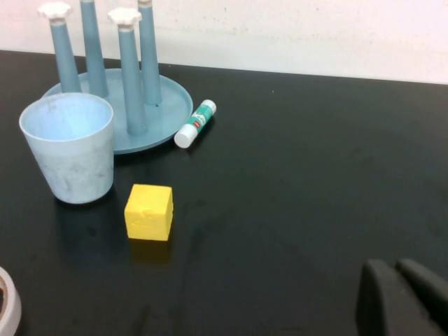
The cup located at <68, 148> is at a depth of 0.343m.
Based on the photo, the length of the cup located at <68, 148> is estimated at 0.100m.
